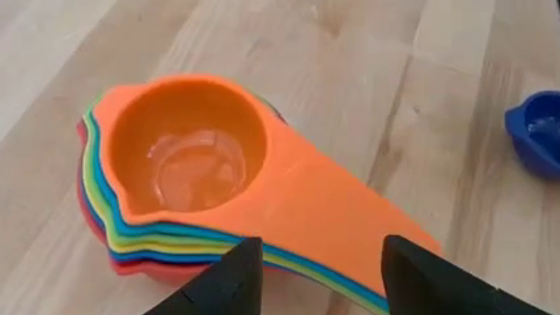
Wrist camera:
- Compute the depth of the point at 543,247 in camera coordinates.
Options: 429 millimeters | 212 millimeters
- 212 millimeters
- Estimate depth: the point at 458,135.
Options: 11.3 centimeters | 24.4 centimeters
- 24.4 centimeters
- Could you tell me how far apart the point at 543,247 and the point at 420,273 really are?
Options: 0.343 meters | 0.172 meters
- 0.172 meters
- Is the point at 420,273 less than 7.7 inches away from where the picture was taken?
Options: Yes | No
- Yes
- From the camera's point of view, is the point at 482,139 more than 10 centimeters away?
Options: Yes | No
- Yes
